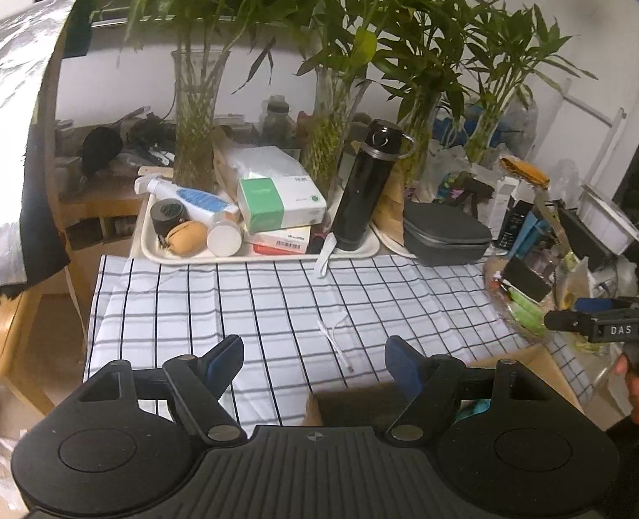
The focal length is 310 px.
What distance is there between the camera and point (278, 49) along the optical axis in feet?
2.844

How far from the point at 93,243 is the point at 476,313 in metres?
0.986

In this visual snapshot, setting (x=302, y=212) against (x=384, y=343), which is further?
(x=302, y=212)

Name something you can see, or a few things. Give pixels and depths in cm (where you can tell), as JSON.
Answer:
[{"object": "black flask", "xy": [368, 184], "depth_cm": 50.1}, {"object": "white cable", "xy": [343, 358]}, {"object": "brown cardboard box", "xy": [351, 402], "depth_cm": 19.0}, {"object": "teal mesh sponge", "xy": [477, 407]}, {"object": "grey zip case", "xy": [447, 238], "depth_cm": 55.8}, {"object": "checked cloth", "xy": [255, 308], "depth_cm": 42.7}]

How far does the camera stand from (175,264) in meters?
0.442

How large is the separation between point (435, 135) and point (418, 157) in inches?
23.68

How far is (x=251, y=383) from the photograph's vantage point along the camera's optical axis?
1.113 ft

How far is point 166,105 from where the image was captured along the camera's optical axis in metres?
0.874

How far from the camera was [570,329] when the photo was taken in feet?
0.680

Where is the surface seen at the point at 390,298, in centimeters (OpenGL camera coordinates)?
(12.0, -6.5, -51.1)

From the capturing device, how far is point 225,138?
1.974ft

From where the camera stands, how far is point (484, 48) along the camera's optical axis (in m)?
0.625

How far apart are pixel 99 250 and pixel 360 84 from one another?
783 mm

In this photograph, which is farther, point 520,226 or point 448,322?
point 520,226

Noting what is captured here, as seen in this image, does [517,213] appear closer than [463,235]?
No

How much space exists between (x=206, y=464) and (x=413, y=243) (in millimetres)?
583

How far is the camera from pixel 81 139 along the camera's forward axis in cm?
68.5

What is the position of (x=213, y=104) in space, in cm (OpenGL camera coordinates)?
(-19.2, 28.6, -49.5)
